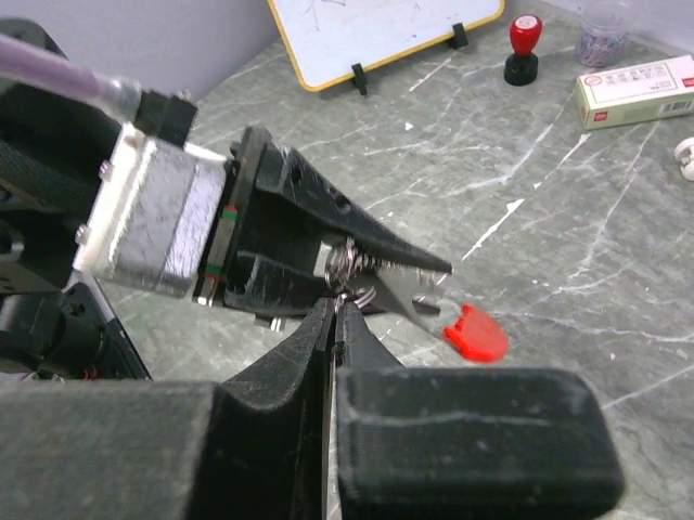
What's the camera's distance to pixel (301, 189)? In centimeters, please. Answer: about 18.4 cm
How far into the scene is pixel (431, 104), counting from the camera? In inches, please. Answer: about 22.1 in
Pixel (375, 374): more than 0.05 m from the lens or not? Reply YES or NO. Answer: NO
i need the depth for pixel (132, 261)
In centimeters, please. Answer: about 11.3 cm
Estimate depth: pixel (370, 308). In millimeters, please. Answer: about 214 mm
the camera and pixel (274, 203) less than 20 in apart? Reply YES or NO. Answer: YES
